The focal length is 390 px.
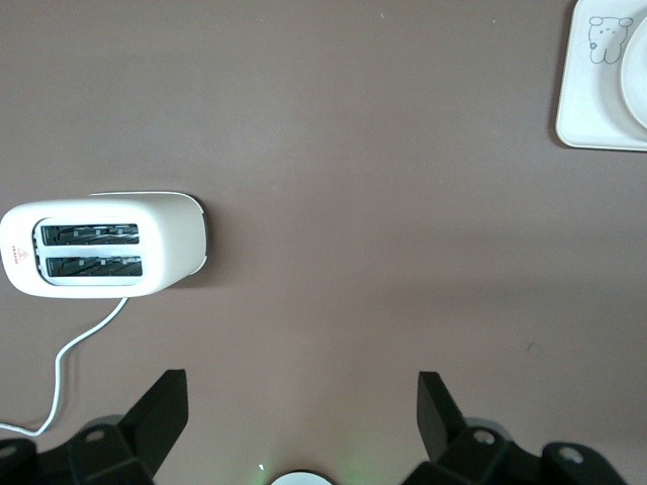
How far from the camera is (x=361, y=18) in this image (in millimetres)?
580

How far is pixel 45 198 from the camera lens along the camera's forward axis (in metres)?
0.650

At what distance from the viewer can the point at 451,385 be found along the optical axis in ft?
2.194

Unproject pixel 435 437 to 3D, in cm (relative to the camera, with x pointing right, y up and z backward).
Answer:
(3.6, -6.4, -13.0)

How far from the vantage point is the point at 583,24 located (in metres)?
0.565

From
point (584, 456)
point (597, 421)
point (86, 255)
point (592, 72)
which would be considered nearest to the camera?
point (584, 456)

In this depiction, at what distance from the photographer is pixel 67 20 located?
60.1cm

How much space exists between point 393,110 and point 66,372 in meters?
0.728

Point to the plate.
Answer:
[639,71]

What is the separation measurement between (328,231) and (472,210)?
232mm

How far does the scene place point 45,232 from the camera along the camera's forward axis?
49.8cm

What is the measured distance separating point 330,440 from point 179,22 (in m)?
0.734

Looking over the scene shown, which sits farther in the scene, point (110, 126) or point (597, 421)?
point (597, 421)

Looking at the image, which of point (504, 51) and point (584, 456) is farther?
point (504, 51)

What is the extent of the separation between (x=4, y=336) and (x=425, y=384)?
2.707ft

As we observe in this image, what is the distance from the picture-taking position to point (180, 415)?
149 mm

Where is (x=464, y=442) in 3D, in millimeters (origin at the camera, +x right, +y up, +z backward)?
(37, -52, -104)

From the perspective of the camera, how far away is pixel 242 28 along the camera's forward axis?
1.937 ft
